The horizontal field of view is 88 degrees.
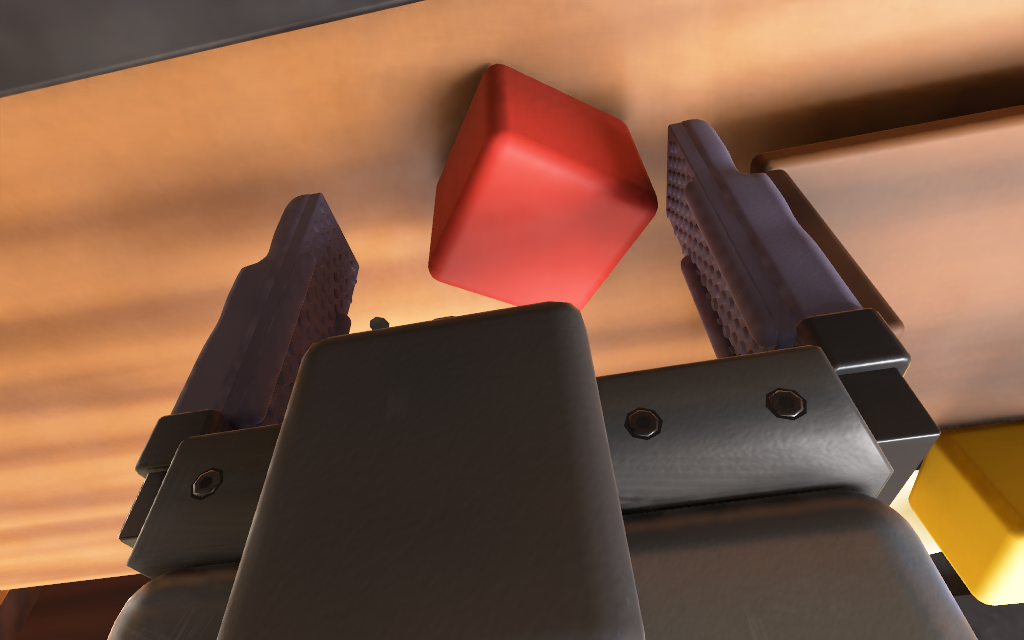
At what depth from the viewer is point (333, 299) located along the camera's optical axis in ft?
0.473

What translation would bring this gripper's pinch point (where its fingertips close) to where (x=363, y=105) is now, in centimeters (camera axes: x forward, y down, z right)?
(1.1, -3.2, -4.2)

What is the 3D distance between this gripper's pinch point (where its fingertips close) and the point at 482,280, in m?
0.023

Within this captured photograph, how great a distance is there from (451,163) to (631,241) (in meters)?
0.061

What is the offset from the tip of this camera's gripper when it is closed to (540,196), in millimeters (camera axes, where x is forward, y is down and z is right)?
(-21, 3, 11)

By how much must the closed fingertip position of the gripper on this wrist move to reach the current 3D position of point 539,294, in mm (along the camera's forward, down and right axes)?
(3, 27, 12)

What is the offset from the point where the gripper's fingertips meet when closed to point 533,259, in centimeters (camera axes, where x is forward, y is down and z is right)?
(-0.6, 1.7, 1.0)

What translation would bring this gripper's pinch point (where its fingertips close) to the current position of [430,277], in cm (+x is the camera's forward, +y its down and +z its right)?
(6.2, 1.7, -2.9)

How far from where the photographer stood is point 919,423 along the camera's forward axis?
0.239ft

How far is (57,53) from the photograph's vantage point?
0.121m

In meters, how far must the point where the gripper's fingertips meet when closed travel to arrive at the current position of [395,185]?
0.050

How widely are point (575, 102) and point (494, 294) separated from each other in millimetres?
62

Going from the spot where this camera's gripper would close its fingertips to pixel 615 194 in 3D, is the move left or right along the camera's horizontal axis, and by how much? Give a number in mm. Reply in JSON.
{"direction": "right", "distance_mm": 30}

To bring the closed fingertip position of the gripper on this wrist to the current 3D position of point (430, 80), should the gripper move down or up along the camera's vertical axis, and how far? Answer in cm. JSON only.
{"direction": "up", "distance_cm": 3.8}

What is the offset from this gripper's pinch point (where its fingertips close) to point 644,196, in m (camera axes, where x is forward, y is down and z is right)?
(-0.017, 0.002, 0.038)

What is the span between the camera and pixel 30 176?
178 mm

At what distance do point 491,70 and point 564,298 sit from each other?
0.068 meters

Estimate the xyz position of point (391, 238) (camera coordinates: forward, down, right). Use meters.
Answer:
(0.202, -0.031, -0.045)

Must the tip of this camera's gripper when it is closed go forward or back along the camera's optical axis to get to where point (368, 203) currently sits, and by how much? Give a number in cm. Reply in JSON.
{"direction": "forward", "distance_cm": 3.6}

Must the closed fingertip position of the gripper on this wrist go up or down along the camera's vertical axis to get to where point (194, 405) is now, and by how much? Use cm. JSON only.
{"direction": "down", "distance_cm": 5.0}
